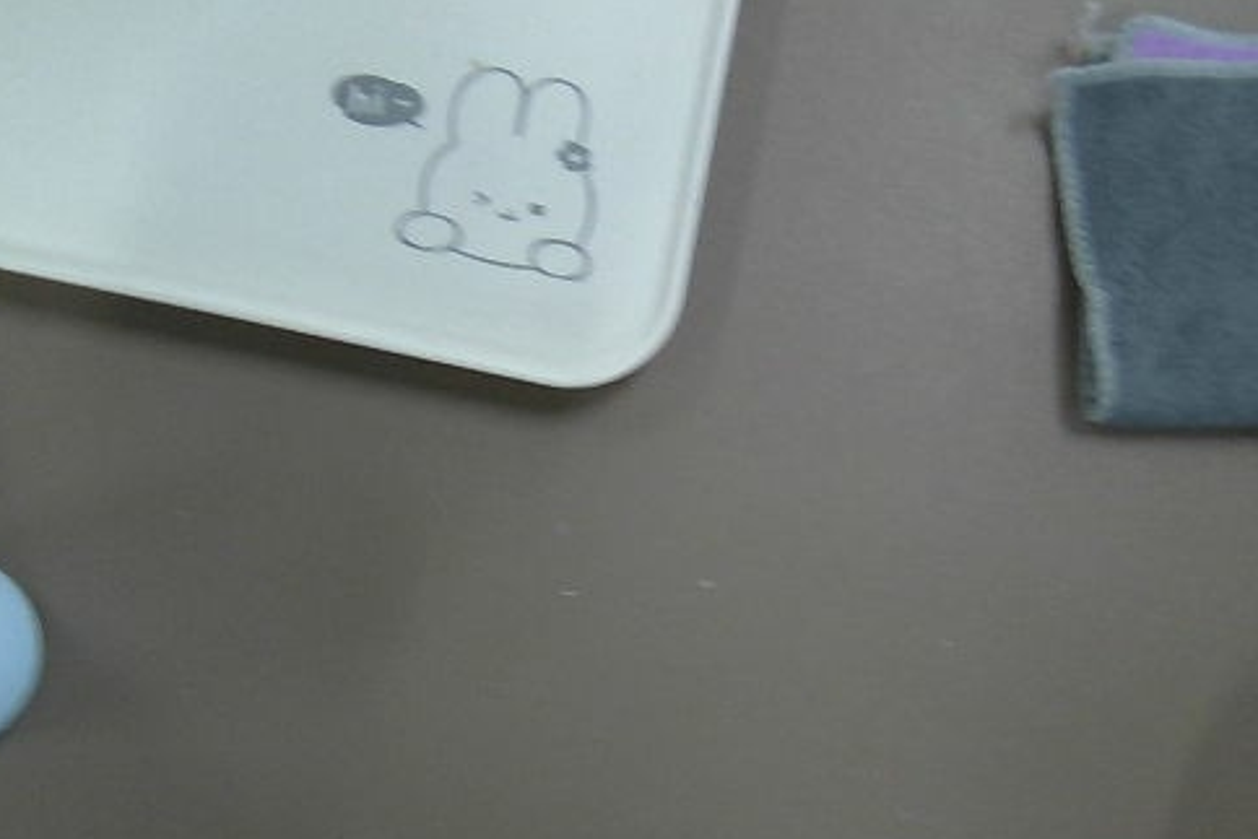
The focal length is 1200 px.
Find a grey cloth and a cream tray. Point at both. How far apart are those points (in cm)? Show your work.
Grey cloth: pixel (1254, 237), depth ≈ 37.2 cm
Cream tray: pixel (227, 92), depth ≈ 37.3 cm
Difference across the image ≈ 32.1 cm
Depth difference = 37.3 − 37.2 = 0.1 cm
Total distance = √(difference across the image² + depth difference²) = √(32.1² + 0.1²) = 32.1 cm
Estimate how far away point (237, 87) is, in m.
0.373
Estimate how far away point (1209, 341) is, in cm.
36.6
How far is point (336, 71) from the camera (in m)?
0.375
